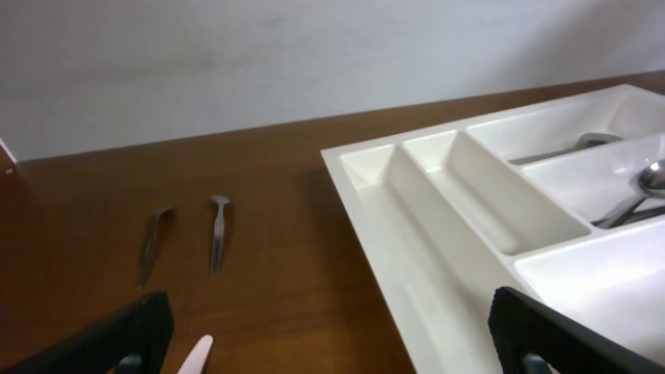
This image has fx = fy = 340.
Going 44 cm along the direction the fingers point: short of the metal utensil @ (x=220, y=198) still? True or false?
false
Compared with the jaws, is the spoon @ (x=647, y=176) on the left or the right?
right
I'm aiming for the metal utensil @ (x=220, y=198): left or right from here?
left
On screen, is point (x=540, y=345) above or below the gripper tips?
below
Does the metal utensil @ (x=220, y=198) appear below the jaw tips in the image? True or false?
false
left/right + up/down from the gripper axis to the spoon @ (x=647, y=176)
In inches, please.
right by 13.0 in, down by 2.8 in
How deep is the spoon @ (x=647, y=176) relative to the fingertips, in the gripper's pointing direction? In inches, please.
9.9 in
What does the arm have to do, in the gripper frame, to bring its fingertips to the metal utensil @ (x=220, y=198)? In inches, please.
left by 5.7 in, down by 5.1 in, forward by 12.2 in
